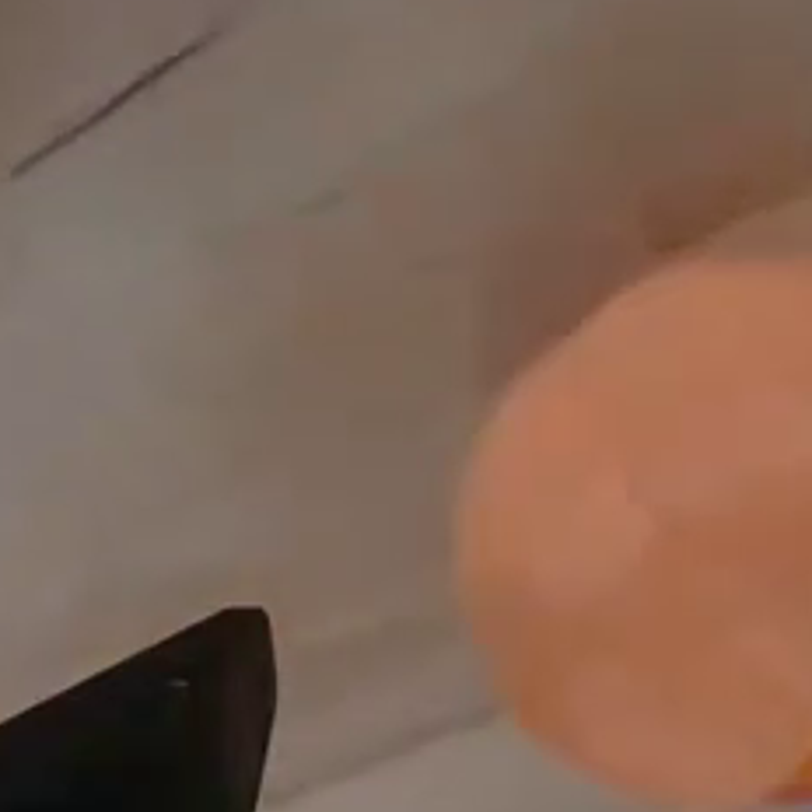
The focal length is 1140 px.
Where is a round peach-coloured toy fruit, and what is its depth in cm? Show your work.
Position in the image: (754, 533)
Edges: (757, 264), (757, 803)
Apparent size = 803 - 264 = 539 px
Physical size ≈ 4.6 cm
Distance from the camera = focal length × physical size / apparent size = 1140 × 4.6 / 539 = 9.7 cm
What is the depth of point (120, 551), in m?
0.136
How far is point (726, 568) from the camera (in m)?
0.090
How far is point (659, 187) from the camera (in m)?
0.114
